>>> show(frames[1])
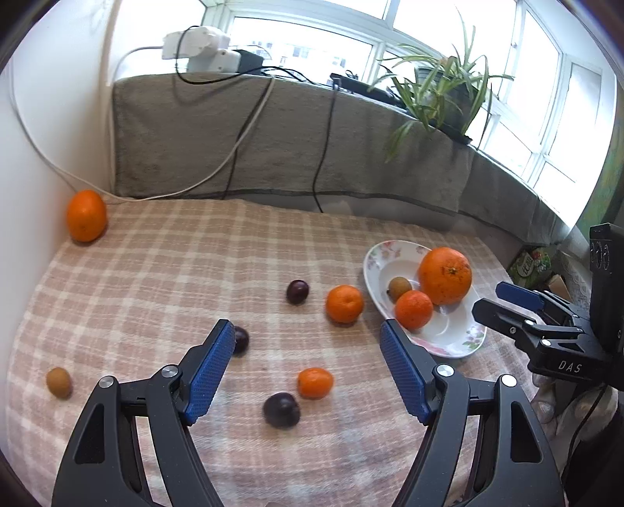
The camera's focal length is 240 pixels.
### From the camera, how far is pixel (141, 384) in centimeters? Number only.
6.4

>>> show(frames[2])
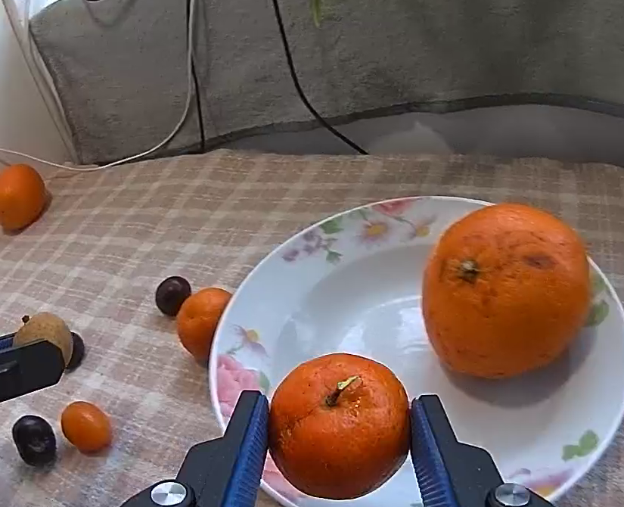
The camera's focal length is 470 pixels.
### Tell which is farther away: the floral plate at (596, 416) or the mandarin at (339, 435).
floral plate

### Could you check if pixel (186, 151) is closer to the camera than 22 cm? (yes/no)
no

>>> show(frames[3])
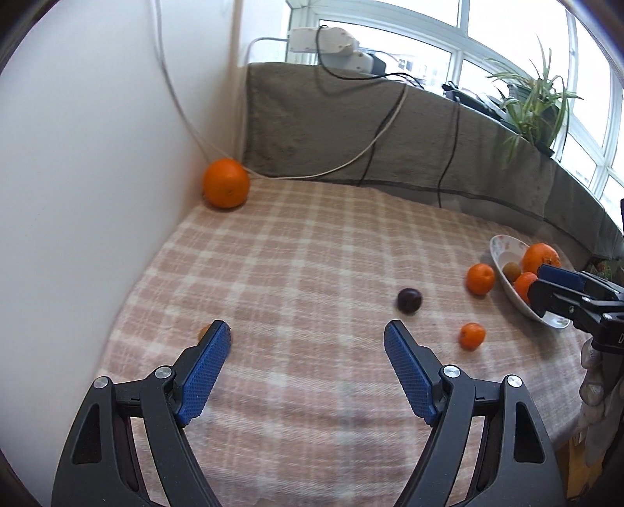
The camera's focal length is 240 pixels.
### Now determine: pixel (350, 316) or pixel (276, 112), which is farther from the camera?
pixel (276, 112)

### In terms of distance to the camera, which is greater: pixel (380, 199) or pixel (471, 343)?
pixel (380, 199)

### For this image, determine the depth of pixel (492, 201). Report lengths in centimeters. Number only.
37.8

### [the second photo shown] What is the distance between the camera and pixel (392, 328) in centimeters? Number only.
22.2

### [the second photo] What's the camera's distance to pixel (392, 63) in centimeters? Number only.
33.3

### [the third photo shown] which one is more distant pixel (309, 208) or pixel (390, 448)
pixel (309, 208)

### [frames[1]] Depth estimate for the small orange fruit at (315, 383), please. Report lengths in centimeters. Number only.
16.0

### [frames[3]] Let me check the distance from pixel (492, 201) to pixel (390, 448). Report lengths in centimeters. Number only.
48.7

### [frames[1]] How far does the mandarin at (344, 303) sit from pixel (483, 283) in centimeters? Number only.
32.0

